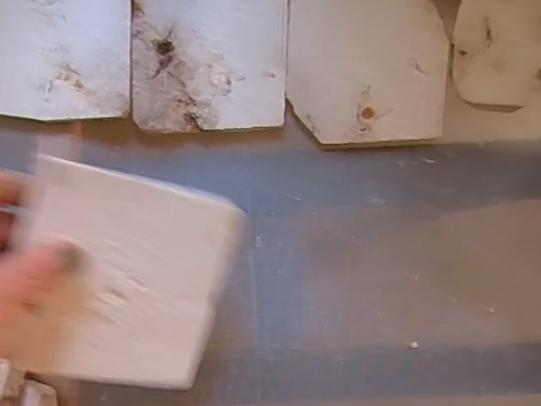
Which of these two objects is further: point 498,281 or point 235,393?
point 498,281

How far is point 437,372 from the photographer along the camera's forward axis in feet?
1.157

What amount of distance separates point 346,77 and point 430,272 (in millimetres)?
151

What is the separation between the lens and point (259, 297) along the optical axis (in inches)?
13.85

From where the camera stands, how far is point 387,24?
14.92 inches

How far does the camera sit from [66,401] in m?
0.316

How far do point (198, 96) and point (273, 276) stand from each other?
5.32 inches

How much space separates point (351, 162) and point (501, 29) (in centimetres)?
13.9

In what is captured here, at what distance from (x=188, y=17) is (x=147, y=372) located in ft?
0.778

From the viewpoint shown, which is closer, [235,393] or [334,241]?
[235,393]

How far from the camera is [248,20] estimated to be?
0.369m

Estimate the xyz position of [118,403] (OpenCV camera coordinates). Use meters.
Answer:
(-0.099, 0.130, 0.321)

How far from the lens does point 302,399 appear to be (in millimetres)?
340

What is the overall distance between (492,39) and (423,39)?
49 millimetres

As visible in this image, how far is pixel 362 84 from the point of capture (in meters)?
0.380

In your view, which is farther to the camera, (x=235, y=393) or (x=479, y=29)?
(x=479, y=29)

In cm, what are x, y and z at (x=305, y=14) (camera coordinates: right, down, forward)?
(2.4, -13.2, 37.6)

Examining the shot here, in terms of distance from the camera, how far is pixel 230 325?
0.343m

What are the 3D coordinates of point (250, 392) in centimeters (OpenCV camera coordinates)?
(-1.4, 12.6, 33.4)

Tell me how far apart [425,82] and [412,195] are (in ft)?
0.264

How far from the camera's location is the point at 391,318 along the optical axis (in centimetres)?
35.9
